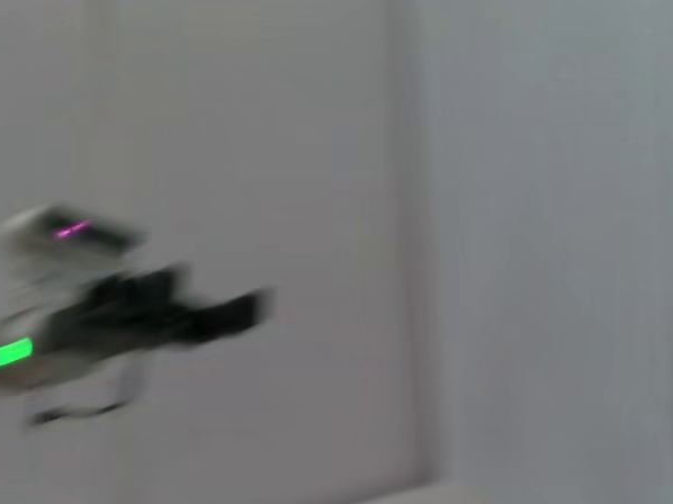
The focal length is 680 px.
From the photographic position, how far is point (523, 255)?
1.970 ft

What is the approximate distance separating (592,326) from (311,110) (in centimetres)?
43.8

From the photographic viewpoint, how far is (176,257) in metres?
0.76

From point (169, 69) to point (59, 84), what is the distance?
0.12 meters

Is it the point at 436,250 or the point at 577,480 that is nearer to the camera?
the point at 577,480

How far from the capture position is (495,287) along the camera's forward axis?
0.65 metres

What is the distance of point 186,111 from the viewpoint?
766 millimetres

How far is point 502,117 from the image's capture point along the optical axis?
0.62 metres

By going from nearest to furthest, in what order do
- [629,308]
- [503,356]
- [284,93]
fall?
[629,308] → [503,356] → [284,93]

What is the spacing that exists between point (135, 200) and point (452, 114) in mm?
350

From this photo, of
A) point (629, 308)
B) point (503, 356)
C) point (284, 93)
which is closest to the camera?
point (629, 308)

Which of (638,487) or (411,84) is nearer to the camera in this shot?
(638,487)

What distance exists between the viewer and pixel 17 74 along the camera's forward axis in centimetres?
70.3

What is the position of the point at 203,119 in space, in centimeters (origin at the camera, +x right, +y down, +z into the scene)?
(-15.1, -15.0, 77.3)

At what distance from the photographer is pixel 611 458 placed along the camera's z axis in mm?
528

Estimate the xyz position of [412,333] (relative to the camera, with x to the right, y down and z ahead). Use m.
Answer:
(0.095, 0.102, 0.849)

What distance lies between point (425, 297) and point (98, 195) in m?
0.38

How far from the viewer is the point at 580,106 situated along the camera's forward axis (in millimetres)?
519

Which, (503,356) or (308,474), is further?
(308,474)

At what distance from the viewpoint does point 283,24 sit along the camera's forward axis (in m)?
0.81

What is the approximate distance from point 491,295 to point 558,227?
12.4cm

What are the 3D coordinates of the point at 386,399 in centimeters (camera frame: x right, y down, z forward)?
(6.2, 18.4, 84.8)

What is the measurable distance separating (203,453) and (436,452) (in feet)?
0.94
